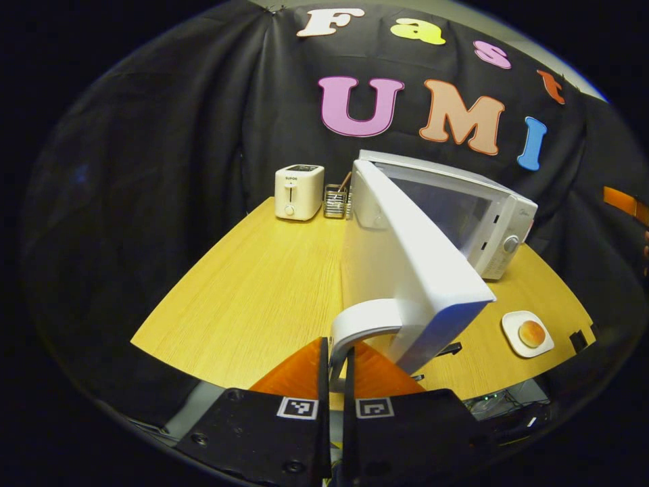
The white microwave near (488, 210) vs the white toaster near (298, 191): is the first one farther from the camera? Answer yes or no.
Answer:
no
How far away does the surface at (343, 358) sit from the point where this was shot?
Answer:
0.114 meters
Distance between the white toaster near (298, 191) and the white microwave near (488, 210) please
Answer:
0.481 meters
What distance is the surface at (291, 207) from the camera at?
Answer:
0.606 meters
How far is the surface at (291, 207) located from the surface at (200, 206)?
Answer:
0.339 meters
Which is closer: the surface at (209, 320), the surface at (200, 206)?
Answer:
the surface at (209, 320)
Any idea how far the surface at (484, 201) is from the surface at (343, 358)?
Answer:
0.460 meters
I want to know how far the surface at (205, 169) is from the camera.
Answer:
0.628 meters
